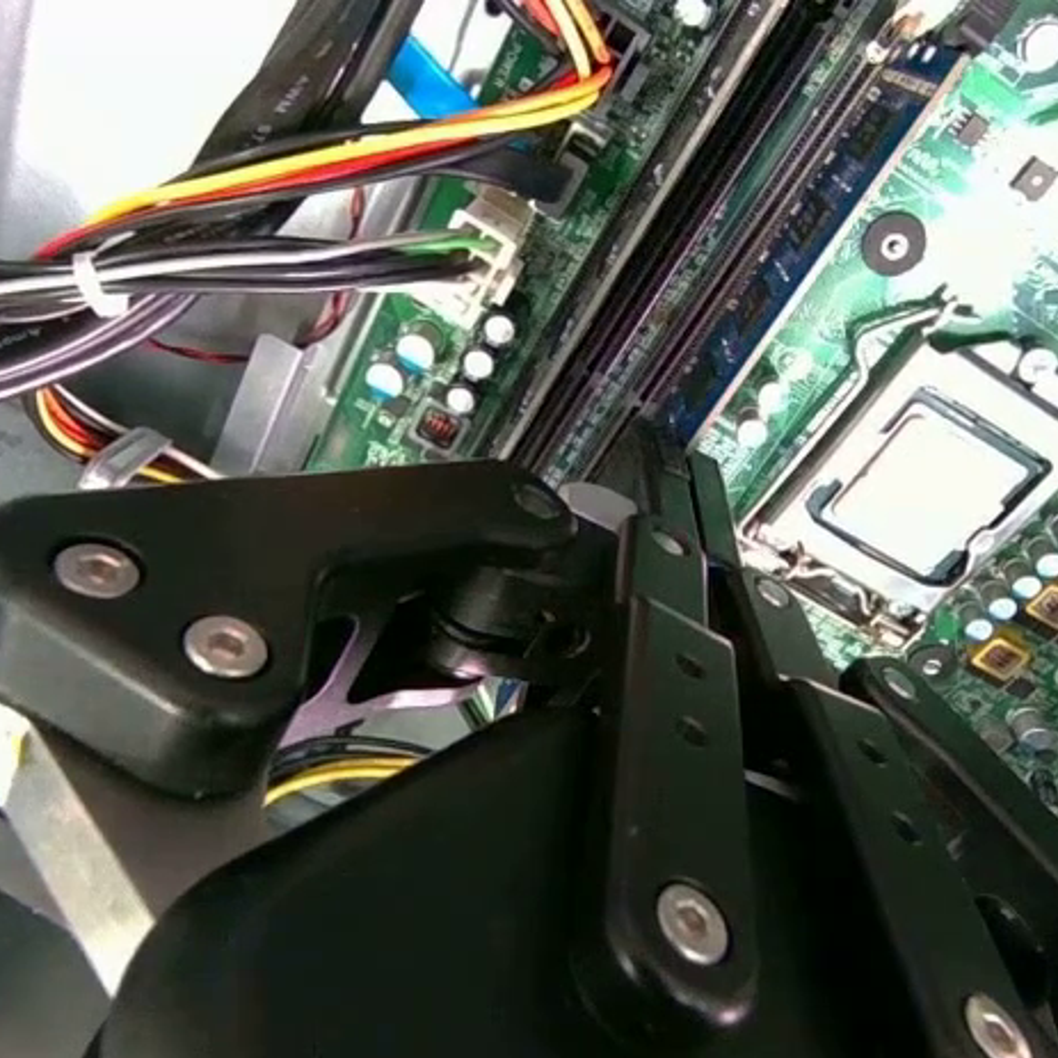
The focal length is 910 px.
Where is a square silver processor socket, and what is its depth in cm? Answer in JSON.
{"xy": [940, 462], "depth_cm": 18.9}
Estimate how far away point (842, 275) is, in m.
0.175
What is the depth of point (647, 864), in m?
0.068
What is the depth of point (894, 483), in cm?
19.3
